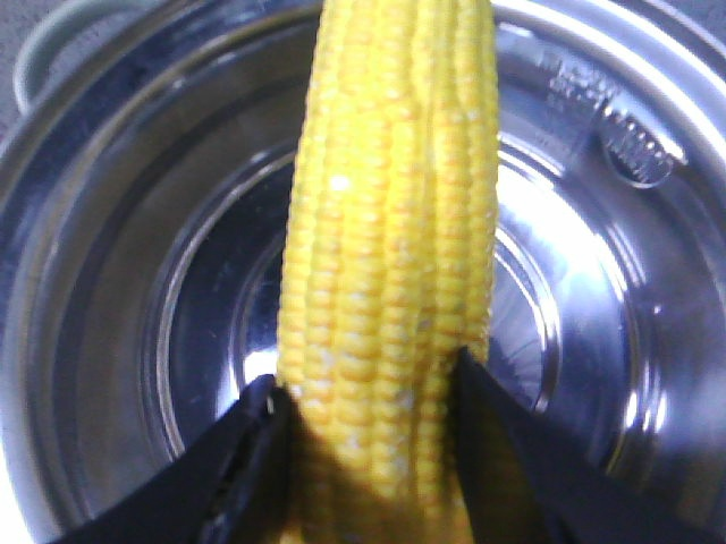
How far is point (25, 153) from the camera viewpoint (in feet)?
0.544

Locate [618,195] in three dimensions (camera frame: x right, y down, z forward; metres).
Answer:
(0.090, -0.022, 0.195)

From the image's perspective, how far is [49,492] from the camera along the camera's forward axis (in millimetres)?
144

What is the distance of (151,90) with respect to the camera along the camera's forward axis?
7.14 inches

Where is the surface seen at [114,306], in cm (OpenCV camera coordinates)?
(-8.4, 1.6, 19.1)

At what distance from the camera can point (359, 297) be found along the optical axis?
4.26 inches

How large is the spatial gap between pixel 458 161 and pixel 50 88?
129 mm

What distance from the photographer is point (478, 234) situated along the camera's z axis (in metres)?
0.117

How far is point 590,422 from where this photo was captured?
0.199 meters

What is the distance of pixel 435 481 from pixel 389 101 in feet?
0.242

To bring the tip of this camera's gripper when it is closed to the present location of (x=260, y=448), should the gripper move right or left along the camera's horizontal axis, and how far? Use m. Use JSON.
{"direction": "left", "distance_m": 0.018}

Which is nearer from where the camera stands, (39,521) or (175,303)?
(39,521)

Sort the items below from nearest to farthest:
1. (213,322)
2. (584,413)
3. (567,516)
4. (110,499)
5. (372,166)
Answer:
(567,516) → (372,166) → (110,499) → (584,413) → (213,322)

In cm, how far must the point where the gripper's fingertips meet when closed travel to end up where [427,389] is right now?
1.4

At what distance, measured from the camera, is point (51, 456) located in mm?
151

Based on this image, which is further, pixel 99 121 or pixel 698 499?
pixel 99 121

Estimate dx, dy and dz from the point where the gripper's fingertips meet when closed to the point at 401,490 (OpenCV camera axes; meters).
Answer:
(0.005, 0.012, -0.011)

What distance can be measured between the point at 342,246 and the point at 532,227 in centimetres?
13.5

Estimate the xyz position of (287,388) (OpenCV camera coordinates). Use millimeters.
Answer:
(-14, 25, 109)

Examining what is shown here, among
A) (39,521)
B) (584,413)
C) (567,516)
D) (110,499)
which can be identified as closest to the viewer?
(567,516)

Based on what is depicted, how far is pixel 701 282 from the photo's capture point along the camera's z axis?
0.561ft

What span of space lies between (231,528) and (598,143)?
0.574 ft

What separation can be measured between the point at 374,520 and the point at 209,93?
147 mm

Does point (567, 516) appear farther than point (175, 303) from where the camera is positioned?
No

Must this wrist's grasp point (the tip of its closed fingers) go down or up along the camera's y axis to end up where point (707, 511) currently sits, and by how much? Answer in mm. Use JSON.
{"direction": "down", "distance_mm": 31}

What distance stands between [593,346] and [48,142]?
19.5cm

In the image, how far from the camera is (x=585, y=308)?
211mm
